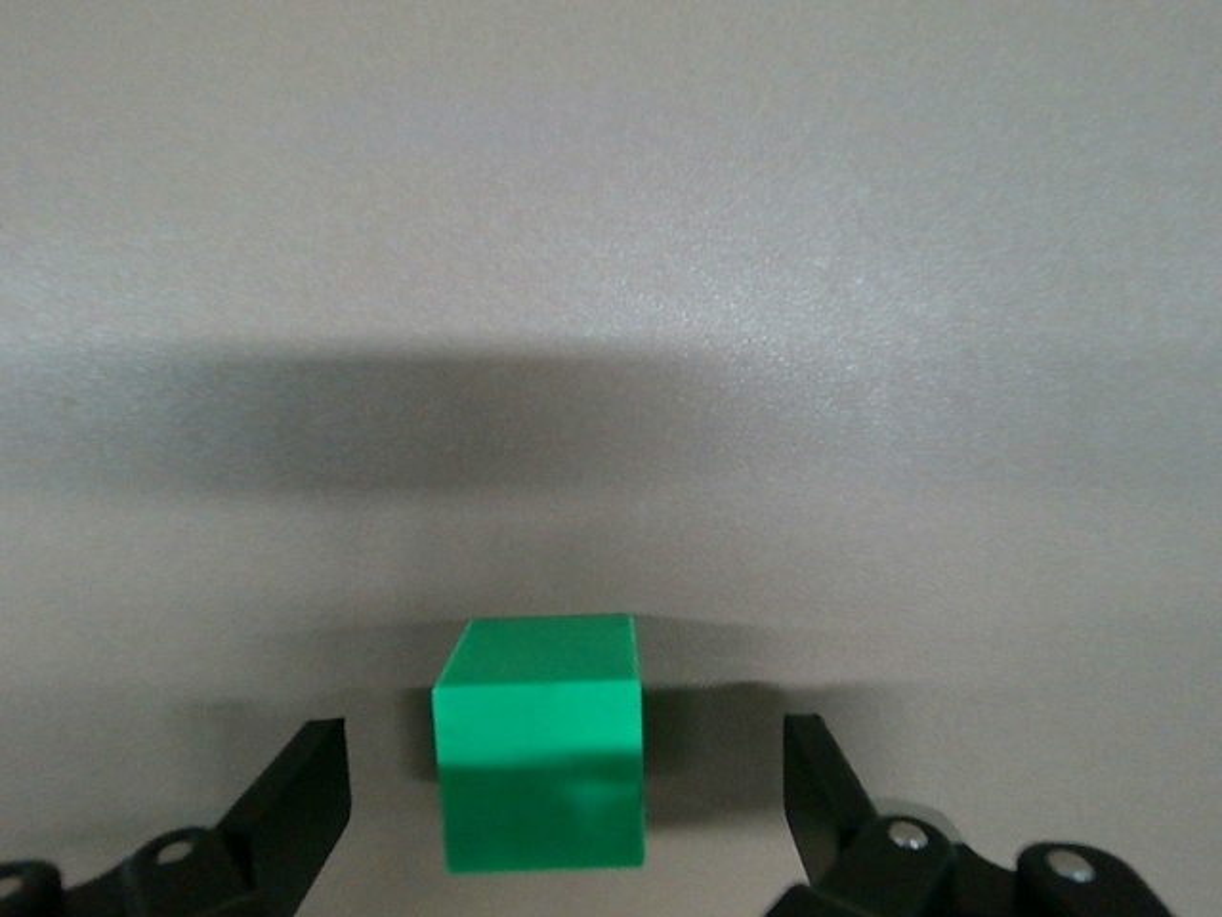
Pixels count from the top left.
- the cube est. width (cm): 3.5
